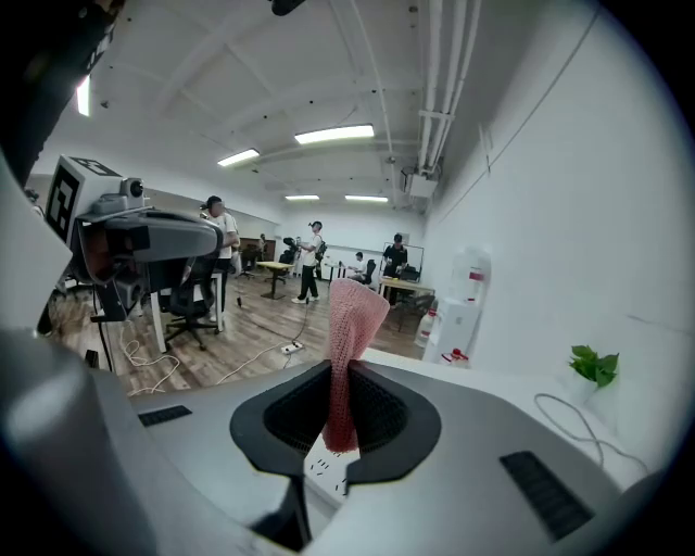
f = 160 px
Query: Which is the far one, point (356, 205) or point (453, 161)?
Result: Point (356, 205).
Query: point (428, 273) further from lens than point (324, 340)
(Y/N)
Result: Y.
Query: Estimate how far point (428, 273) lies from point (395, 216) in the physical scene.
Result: About 2.50 meters.
